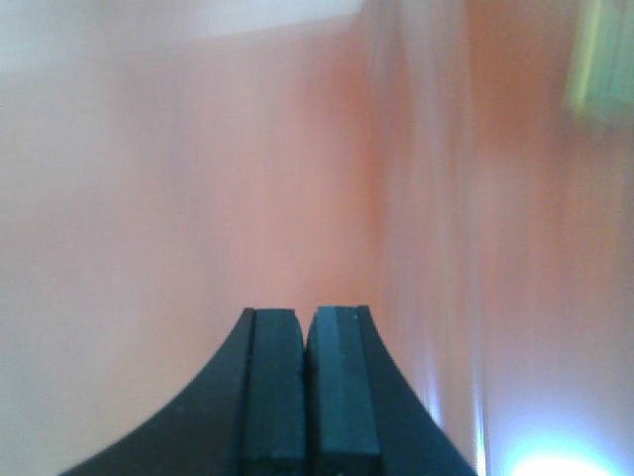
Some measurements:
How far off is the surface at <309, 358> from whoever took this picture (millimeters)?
93
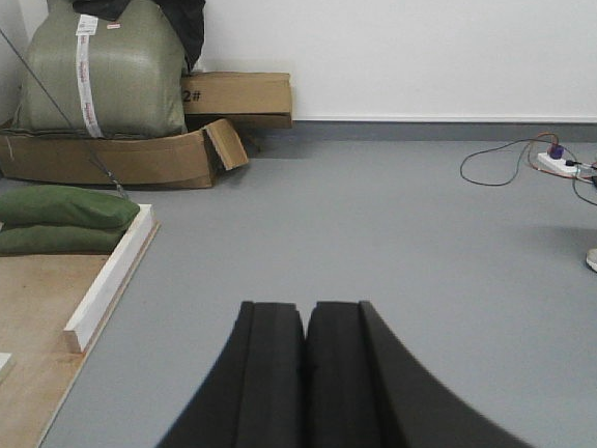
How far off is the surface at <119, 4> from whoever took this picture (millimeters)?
2063
